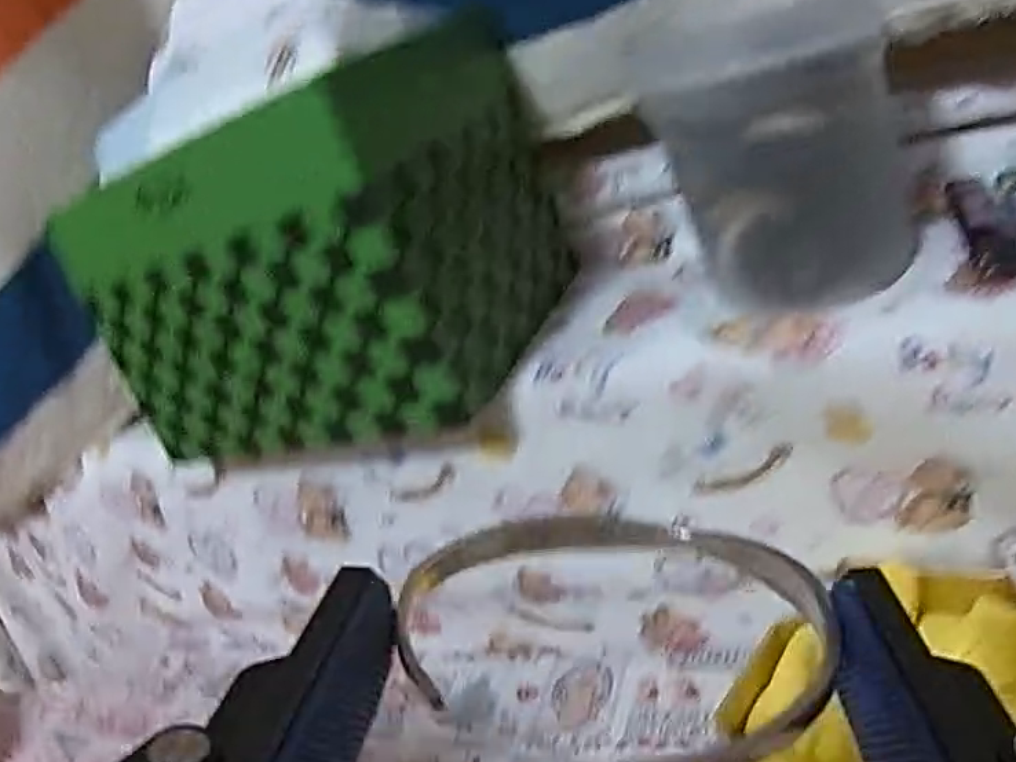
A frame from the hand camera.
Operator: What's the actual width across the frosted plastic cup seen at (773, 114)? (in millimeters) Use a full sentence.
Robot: The real width of the frosted plastic cup seen at (773, 114) is roughly 78 mm.
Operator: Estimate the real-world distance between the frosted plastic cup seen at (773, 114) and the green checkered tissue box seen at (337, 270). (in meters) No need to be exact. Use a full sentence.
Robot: The distance separating the frosted plastic cup seen at (773, 114) and the green checkered tissue box seen at (337, 270) is roughly 0.15 m.
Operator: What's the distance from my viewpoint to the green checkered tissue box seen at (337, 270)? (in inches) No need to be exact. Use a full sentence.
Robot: The estimated depth of the green checkered tissue box seen at (337, 270) from the camera is 11 in.
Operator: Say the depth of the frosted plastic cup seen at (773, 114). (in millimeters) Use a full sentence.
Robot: The frosted plastic cup seen at (773, 114) is at a depth of 252 mm.
